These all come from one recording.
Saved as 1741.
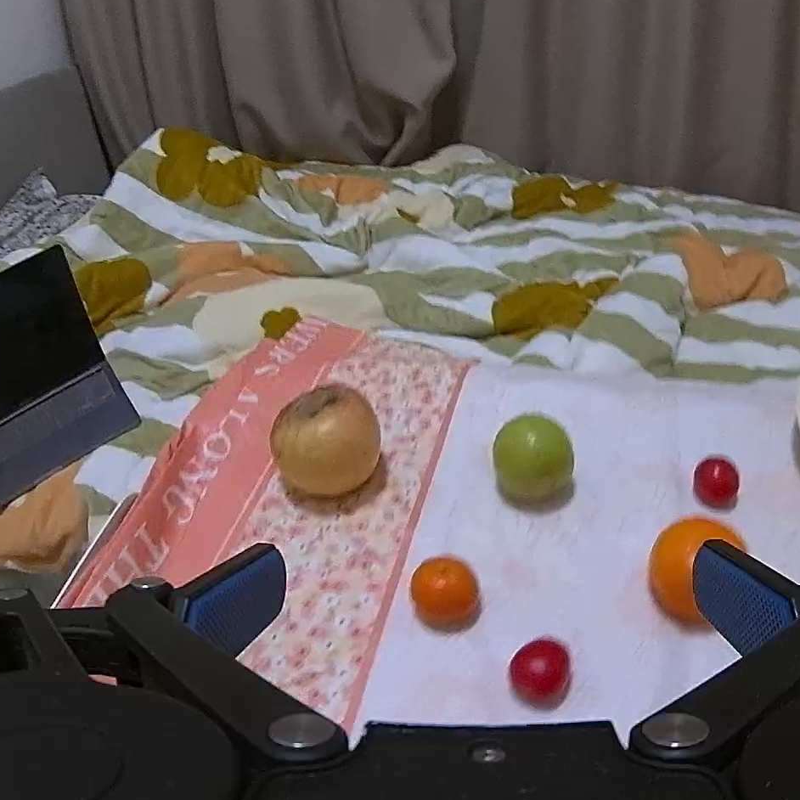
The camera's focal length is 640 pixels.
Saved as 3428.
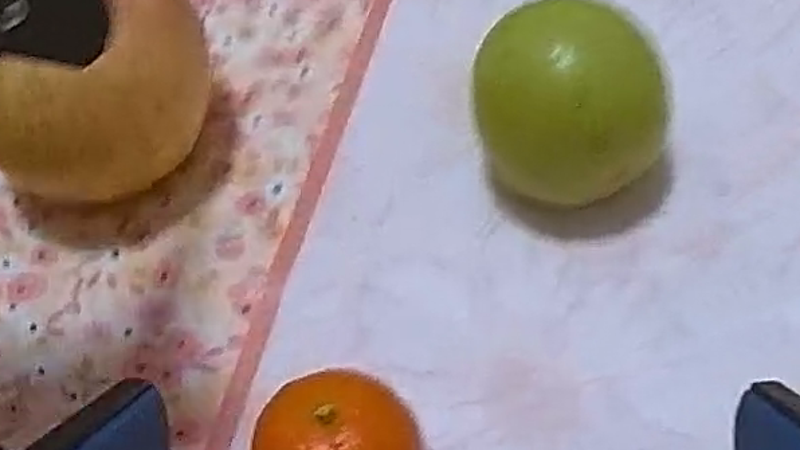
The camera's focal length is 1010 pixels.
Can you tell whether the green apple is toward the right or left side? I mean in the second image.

right

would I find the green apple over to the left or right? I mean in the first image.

right

